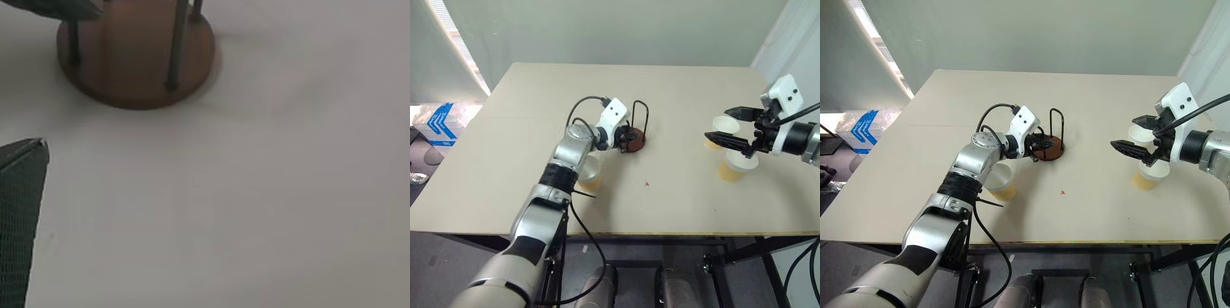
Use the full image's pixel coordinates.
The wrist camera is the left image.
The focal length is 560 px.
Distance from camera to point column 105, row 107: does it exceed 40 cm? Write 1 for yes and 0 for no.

0

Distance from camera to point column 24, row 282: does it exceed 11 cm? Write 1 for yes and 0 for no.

0

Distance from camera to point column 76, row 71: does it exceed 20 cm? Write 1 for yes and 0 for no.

1

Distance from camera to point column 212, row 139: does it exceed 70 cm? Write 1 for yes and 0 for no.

0

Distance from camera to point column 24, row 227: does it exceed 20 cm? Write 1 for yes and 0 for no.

0

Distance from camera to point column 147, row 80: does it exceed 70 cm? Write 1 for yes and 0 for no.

0

